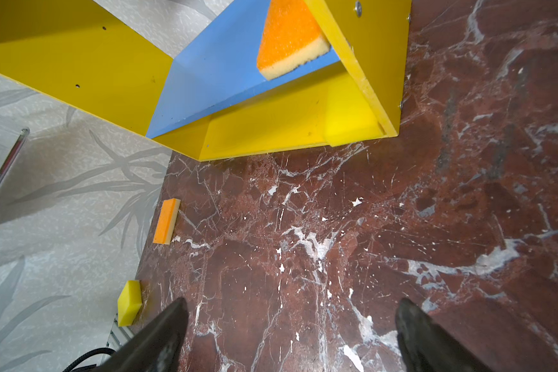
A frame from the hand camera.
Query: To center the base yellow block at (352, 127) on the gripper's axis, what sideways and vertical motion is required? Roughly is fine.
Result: 8cm right, 3cm up.
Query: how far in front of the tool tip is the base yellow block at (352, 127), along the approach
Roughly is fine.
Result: 20cm.
